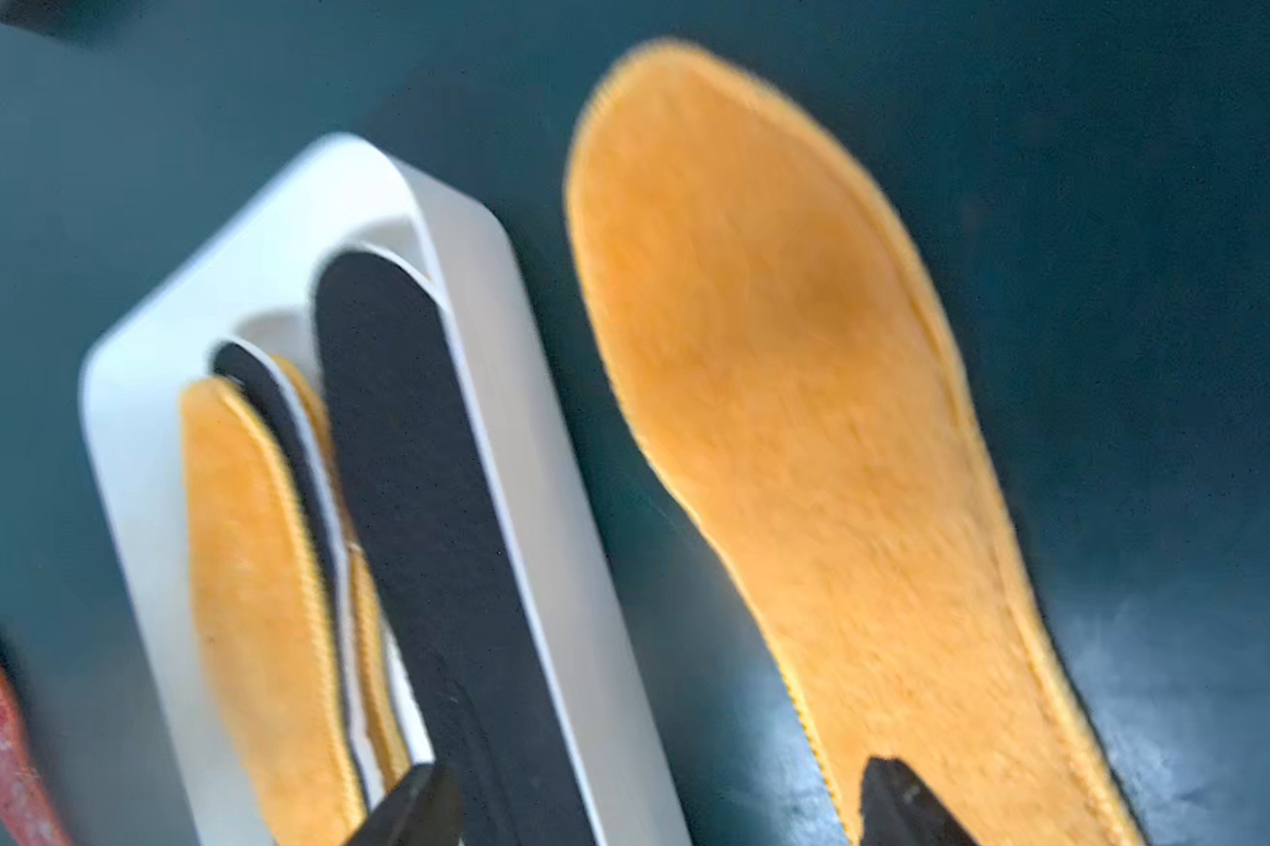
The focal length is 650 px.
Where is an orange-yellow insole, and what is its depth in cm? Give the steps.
Location: (773, 338)
Edges: (749, 604), (1004, 504)
Size in pixels = √((1004 - 749)² + (604 - 504)²) = 274 px
True size ≈ 5.8 cm
Distance from the camera = focal length · true size / size in pixels = 650 · 5.8 / 274 = 13.8 cm
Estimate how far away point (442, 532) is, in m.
0.18
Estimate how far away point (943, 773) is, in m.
0.14
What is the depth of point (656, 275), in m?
0.16
